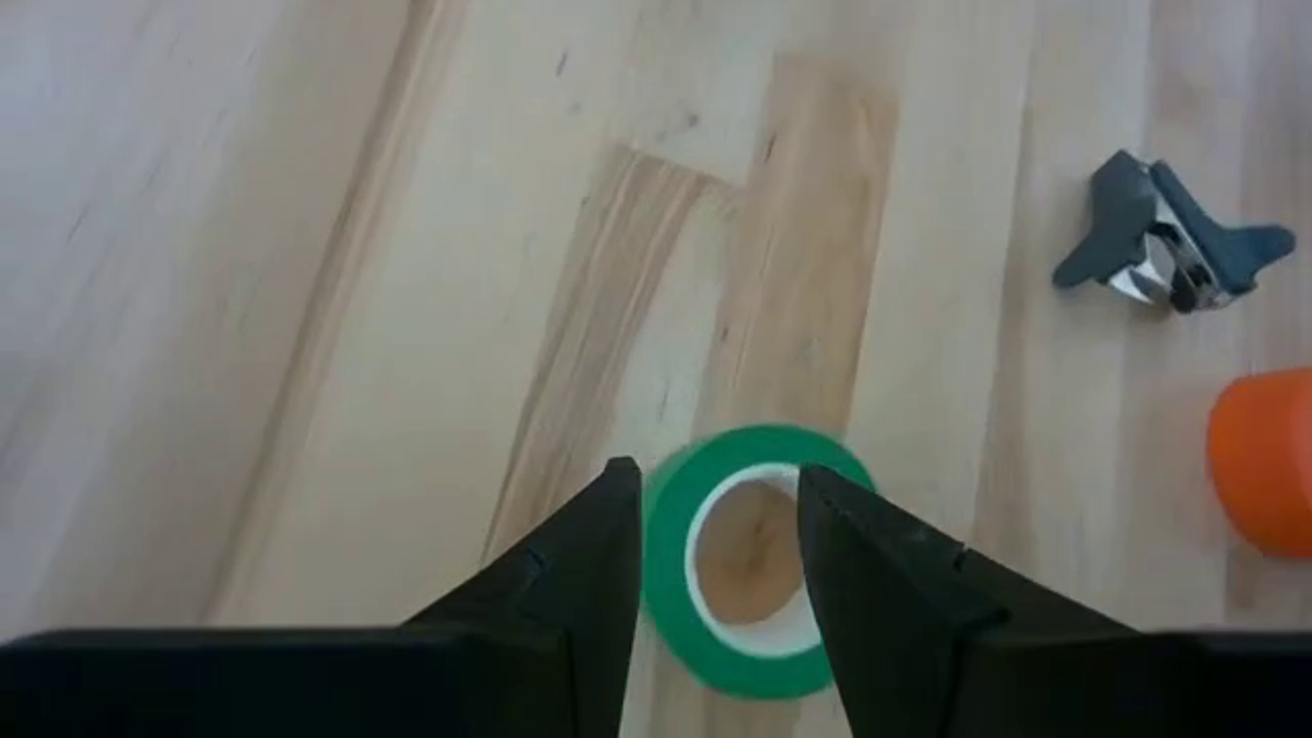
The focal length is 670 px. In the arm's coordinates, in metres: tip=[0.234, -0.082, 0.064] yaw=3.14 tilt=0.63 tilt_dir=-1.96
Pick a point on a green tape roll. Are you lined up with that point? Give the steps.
Green tape roll: at (759, 659)
Spot straight below the gripper: (649, 503)
Offset right in the image: about 0.026 m
Offset up in the image: about -0.036 m
Image right, in the arm's axes = (cos(yaw), sin(yaw)) = (cos(3.14), sin(3.14)) = (-1.000, 0.002)
Image up, in the arm's axes = (-sin(yaw), cos(yaw)) = (-0.002, -1.000)
Move = offset right * image right + offset up * image up = 0.026 * (-1.000, 0.002) + (-0.036) * (-0.002, -1.000) = (-0.026, 0.036) m
Goal = tip + move = (0.234, -0.082) + (-0.026, 0.036) = (0.208, -0.046) m
Length of the move = sqrt((-0.026)^2 + 0.036^2) = 0.044 m
Lined up (within 0.02 m)? 0.044 >= 0.02, so no
